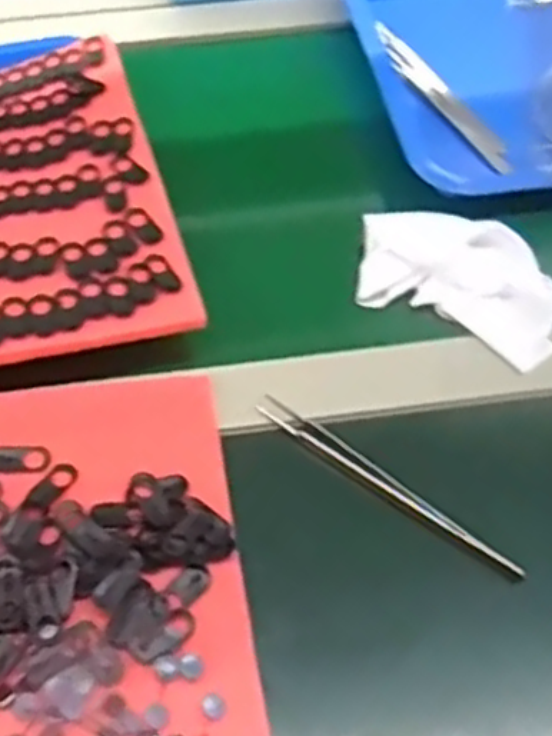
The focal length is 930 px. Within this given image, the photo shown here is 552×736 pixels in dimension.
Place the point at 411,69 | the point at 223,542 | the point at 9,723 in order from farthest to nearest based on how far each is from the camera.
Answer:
the point at 411,69 > the point at 223,542 > the point at 9,723

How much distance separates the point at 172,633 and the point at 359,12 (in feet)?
1.61

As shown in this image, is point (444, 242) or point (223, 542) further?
point (444, 242)

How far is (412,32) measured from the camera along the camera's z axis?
2.295ft

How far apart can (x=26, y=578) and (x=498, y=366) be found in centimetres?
28.4

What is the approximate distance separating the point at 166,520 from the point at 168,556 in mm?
18

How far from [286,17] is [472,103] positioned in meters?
0.16

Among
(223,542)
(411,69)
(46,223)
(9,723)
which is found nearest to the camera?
(9,723)

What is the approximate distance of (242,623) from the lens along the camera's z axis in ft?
1.42

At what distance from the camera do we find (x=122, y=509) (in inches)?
17.88

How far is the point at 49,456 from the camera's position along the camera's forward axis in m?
0.47

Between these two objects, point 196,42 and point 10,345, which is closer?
point 10,345

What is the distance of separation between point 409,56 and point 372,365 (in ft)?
0.90

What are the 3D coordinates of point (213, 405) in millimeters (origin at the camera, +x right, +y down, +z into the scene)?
(-34, 19, 497)

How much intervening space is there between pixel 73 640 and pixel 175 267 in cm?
20.5

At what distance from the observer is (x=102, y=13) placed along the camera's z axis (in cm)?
70.1

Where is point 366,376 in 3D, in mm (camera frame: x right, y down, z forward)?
(49, 4, 526)

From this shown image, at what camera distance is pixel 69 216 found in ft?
1.75

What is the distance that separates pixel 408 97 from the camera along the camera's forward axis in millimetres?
643

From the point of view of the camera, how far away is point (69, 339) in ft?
1.56

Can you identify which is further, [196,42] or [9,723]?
[196,42]

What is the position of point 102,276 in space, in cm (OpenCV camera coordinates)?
(-9.7, -5.1, 50.5)

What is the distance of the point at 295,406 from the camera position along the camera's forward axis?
1.664 ft
